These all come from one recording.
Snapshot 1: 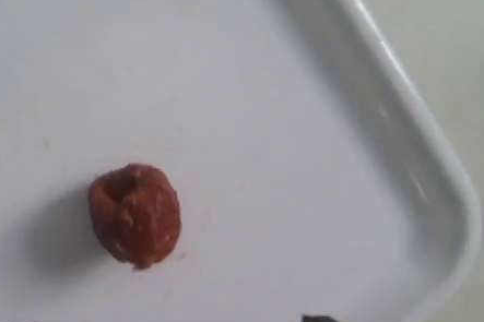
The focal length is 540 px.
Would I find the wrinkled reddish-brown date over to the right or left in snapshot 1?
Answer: Left
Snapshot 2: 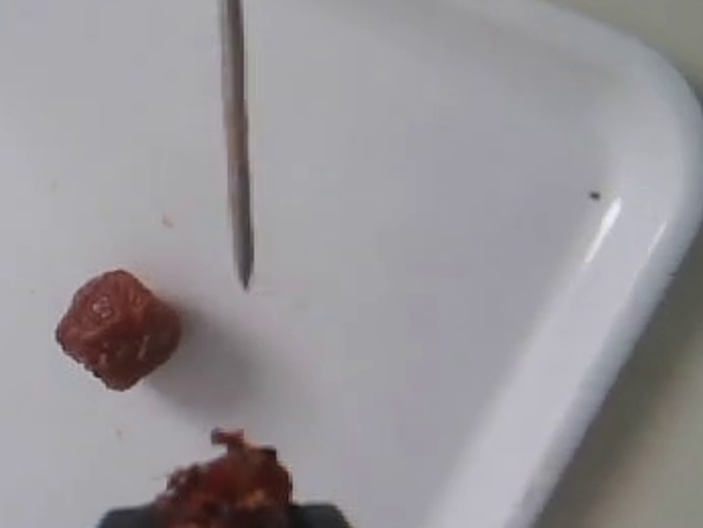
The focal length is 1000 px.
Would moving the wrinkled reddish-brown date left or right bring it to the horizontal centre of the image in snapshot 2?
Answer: Right
